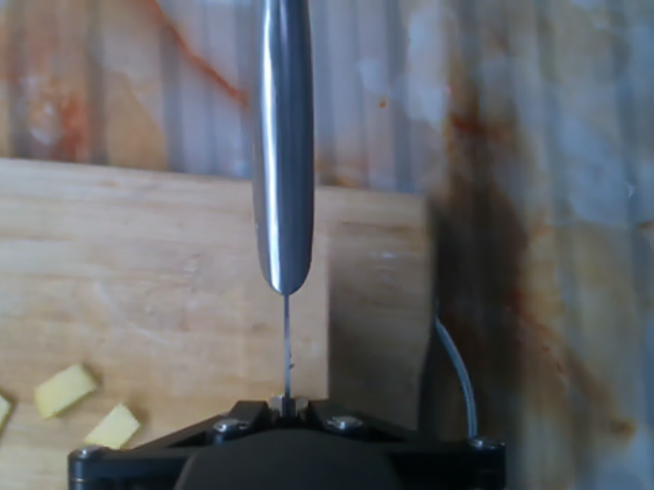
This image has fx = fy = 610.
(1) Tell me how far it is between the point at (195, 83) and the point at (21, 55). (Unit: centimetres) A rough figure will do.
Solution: 9
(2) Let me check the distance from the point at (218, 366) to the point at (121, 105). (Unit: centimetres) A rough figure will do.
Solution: 15
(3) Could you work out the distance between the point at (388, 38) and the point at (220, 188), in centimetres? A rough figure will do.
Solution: 12
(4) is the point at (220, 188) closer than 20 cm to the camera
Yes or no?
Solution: No.
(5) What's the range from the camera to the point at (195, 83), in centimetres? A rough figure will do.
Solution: 32
